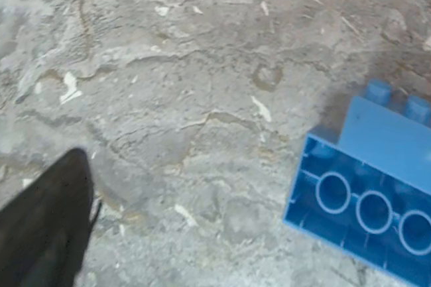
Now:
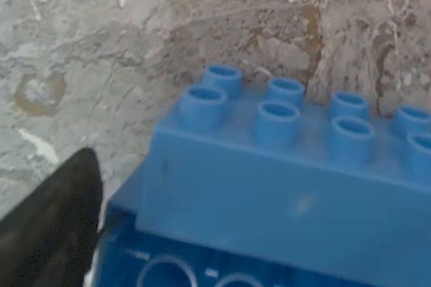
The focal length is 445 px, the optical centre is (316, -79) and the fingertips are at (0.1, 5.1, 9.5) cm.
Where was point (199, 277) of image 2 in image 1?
[351, 188]
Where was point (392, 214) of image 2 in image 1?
out of view
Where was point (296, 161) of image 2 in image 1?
[430, 130]
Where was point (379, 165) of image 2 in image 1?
out of view
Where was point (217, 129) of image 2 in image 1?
[386, 105]
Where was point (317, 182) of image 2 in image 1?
out of view
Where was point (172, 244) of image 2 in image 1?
[340, 166]
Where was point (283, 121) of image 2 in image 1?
[422, 109]
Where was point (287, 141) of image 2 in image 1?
[424, 119]
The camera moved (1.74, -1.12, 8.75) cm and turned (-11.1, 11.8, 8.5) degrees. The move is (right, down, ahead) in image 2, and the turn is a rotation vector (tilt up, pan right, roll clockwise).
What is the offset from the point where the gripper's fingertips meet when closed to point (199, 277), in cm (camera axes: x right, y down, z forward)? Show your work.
Match in image 1: (351, 188)
Lens distortion: small
Without the rotation = (351, 188) rotated by (11.1, -11.8, -8.5) degrees = (290, 81)
Parallax in y = 81 - 277 = -196 px
Pixels from centre = 81 - (-79) = 160 px
Depth = (focal length * move down - pixels from centre * move ahead) / parallax = (445 * (-1.12) - 160 * 8.75) / (-196) = (-498.4 - 1400) / (-196) = -1898.4 / (-196) = 9.7 cm
Right of the camera ~ -2.5 cm
Down from the camera ~ 7.3 cm
From the fingertips = (right, down, depth) - fingertips = (-2.5, 7.3, 9.7) - (0.1, 5.1, 9.5) = (-2.6, 2.2, 0.2) cm
Between the fingers? no
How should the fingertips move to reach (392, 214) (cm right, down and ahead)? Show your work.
Match in image 1: out of view, so can't triangulate
Depth by eye ~ 8.8 cm
Right of the camera ~ 1.5 cm
Down from the camera ~ 5.4 cm
From the fingertips = (right, down, depth) - fingertips = (1.5, 5.4, 8.8) - (0.1, 5.1, 9.5) = (1.4, 0.3, -0.7) cm
Between the fingers? yes
